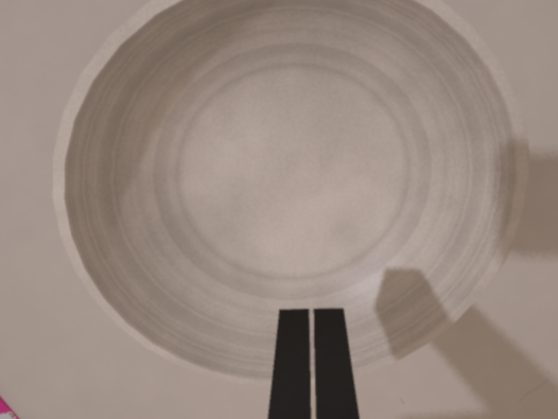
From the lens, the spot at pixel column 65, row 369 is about 20 centimeters away.
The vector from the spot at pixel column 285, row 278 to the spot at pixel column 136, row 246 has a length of 6 centimeters.
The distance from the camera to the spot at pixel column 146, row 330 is 15 centimeters.
